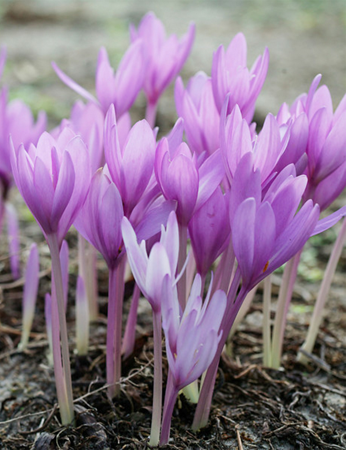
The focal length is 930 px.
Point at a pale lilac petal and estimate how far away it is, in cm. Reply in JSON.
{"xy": [245, 237], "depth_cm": 47.5}
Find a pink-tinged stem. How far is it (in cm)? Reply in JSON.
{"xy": [64, 332], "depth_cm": 52.1}
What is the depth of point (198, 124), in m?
0.585
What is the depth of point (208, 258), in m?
0.531
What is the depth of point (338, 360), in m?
0.688
